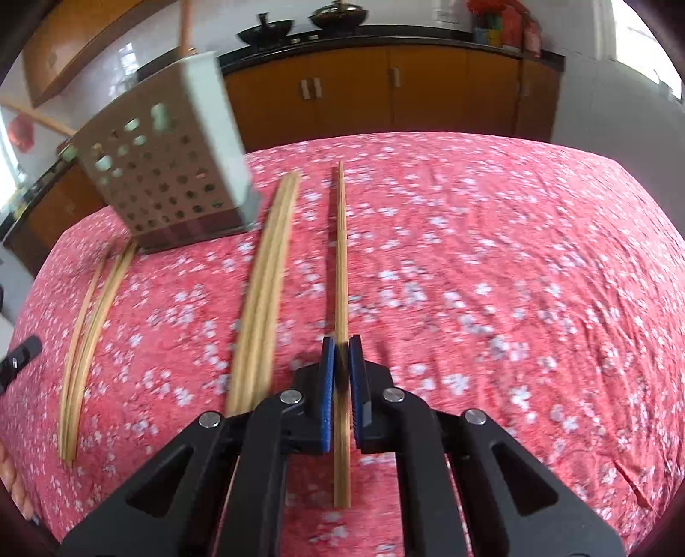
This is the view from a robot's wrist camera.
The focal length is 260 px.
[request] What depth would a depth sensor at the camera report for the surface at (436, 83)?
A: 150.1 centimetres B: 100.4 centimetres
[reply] B
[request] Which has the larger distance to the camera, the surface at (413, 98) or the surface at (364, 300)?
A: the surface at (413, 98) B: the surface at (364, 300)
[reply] A
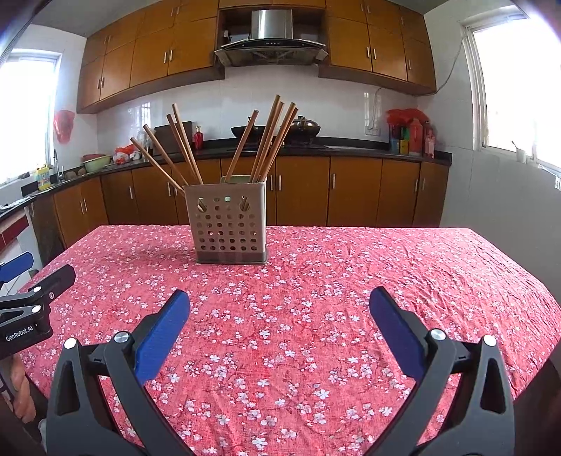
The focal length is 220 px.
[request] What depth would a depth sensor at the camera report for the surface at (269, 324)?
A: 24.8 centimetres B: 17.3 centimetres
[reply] A
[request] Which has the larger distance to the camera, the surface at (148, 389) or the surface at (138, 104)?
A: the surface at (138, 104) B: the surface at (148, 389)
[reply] A
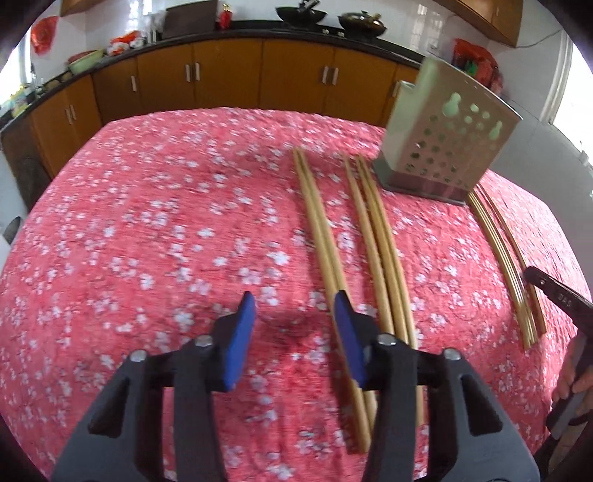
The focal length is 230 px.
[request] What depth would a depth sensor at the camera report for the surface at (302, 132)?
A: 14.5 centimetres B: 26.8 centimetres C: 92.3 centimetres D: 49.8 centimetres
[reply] B
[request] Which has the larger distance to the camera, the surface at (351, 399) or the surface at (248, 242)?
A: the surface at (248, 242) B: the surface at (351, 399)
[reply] A
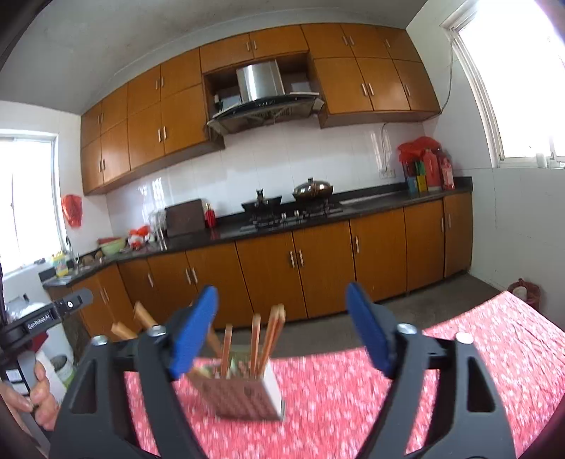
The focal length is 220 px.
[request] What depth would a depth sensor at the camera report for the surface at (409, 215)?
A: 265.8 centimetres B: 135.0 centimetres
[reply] B
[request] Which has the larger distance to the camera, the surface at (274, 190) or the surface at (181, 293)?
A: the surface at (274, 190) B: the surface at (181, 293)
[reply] A
